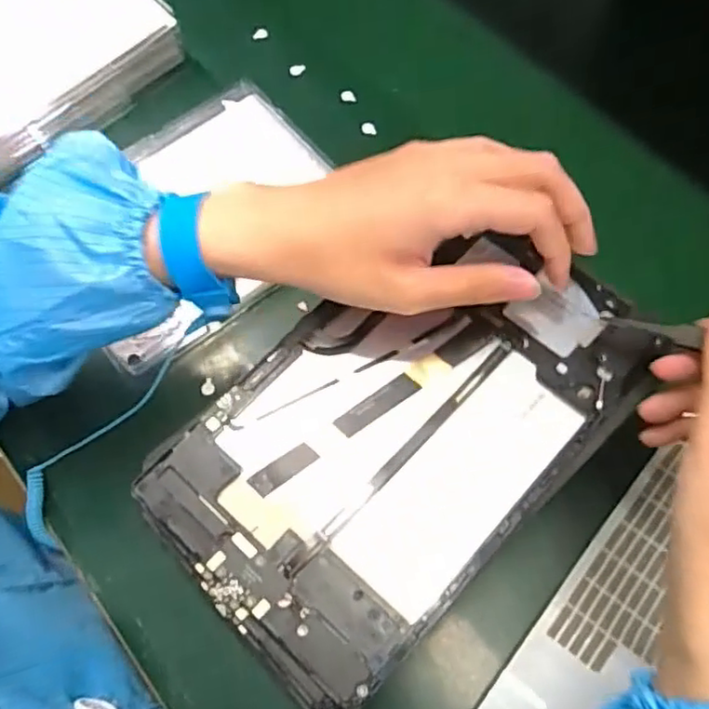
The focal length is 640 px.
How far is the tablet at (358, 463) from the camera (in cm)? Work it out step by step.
Endpoints: (226, 620), (578, 269)
True span ≈ 24.7 cm
Span in the image = sqrt((578 - 226)^2 + (620 - 269)^2) = 497 px
Distance from the camera = focal length * true span / span in the image = 640 * 24.7 / 497 = 31.8 cm
